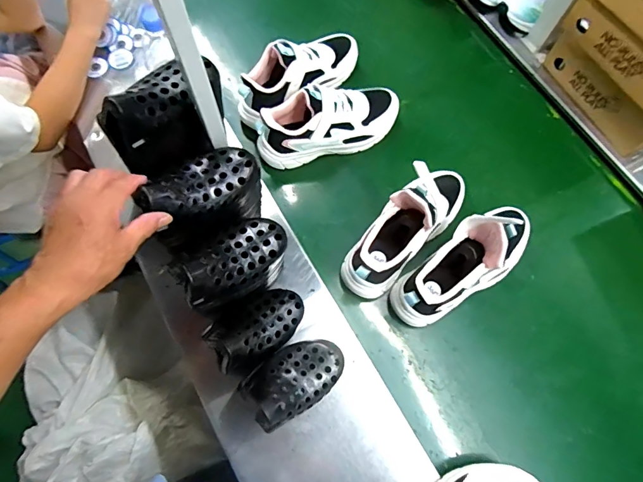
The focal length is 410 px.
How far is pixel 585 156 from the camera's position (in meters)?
0.76

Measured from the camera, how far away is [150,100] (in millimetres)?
475

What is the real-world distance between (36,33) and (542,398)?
3.596ft

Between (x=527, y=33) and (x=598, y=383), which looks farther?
(x=527, y=33)

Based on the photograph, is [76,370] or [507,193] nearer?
[507,193]

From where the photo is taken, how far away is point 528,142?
782 mm

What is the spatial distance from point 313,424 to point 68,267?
1.250 ft

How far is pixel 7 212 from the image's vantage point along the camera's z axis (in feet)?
2.78

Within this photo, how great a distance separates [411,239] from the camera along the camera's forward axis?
59.2 cm

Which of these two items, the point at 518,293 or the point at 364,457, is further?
the point at 518,293

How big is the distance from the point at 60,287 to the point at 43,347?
0.86 m

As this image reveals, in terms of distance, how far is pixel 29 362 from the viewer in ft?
3.35

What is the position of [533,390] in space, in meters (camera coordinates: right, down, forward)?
(0.319, 0.225, 0.614)

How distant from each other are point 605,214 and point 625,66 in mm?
243

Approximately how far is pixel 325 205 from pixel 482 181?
11.69 inches

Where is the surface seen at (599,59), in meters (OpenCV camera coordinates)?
(0.442, -0.288, 0.649)

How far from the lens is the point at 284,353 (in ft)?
1.64

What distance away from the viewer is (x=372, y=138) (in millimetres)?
739

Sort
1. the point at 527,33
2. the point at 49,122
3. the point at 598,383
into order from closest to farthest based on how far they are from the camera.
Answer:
the point at 598,383, the point at 49,122, the point at 527,33

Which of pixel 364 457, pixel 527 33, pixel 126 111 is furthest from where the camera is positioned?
pixel 527 33

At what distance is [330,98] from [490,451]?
1.920ft

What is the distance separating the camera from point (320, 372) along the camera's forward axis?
0.48m

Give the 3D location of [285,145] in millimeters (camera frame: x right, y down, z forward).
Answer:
(-61, -159, 684)
